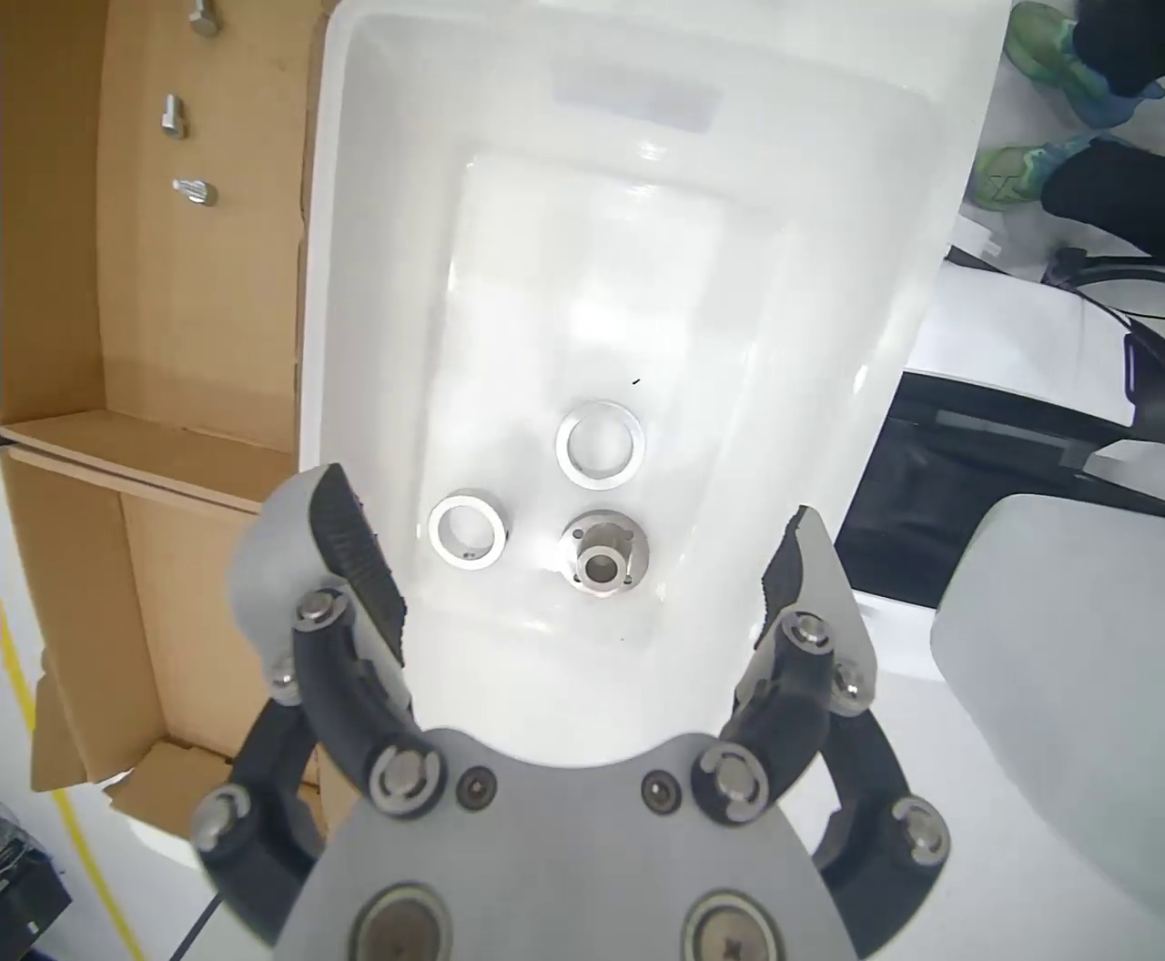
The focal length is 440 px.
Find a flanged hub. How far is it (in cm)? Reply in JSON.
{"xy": [628, 550], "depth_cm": 25.4}
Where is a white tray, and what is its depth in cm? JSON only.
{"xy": [381, 228], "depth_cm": 23.3}
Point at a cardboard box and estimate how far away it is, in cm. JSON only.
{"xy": [182, 298], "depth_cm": 26.0}
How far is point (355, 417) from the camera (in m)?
0.26
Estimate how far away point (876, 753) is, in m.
0.07
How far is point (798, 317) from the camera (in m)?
0.22
